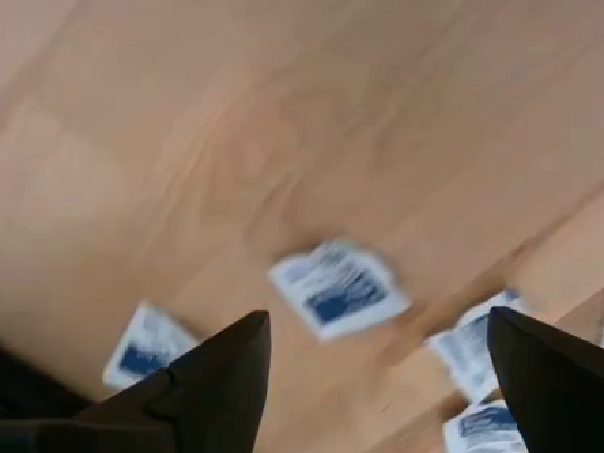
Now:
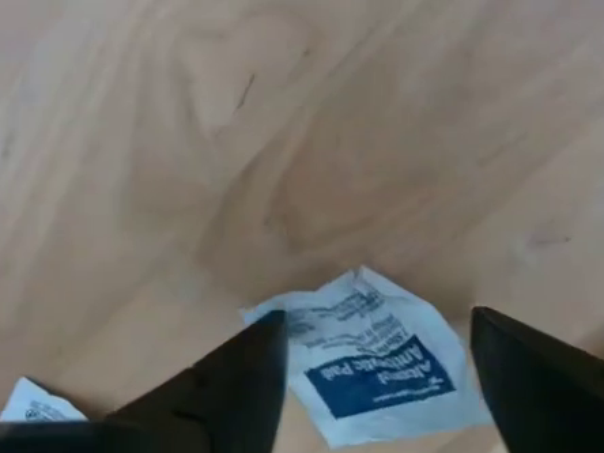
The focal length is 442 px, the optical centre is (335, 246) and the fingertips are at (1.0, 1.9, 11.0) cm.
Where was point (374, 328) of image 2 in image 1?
[341, 271]
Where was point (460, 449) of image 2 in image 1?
[393, 350]
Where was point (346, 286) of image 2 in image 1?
[326, 248]
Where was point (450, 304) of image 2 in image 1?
[386, 259]
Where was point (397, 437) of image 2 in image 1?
[355, 329]
